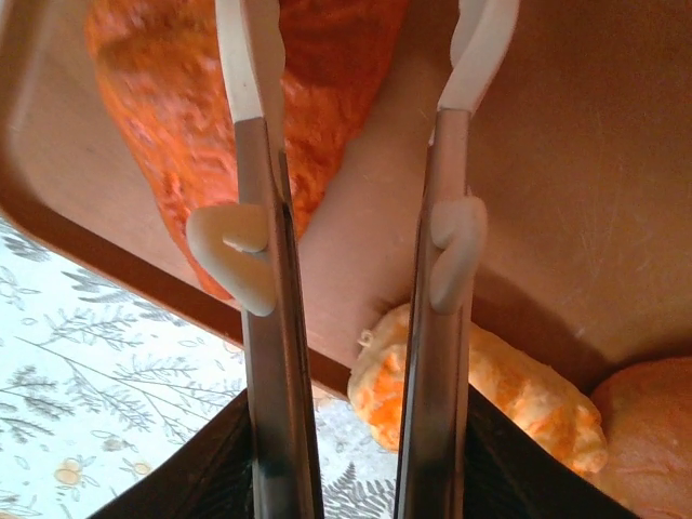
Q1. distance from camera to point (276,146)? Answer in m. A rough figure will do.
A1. 0.09 meters

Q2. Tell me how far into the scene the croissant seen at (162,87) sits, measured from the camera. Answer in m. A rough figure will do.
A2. 0.12 meters

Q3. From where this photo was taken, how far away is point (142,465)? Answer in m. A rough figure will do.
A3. 0.23 meters

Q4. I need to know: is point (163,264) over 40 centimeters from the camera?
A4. no

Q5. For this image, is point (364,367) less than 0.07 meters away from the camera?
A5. no

